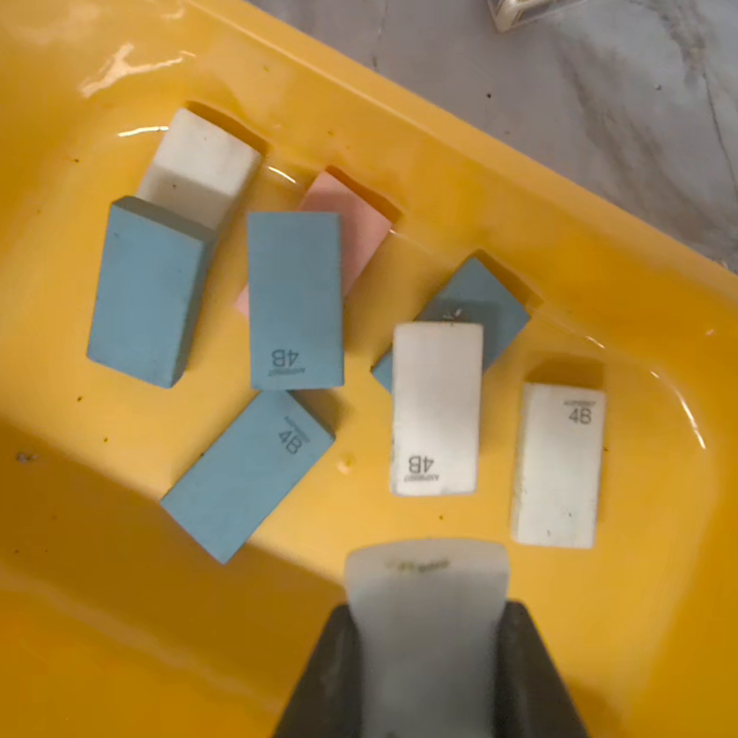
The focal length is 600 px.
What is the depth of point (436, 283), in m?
0.179
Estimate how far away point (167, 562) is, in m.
0.171
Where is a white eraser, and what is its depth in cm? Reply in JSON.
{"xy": [439, 350], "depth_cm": 15.3}
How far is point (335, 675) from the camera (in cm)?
7.7
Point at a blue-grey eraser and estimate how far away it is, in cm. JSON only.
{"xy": [275, 442], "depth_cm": 16.4}
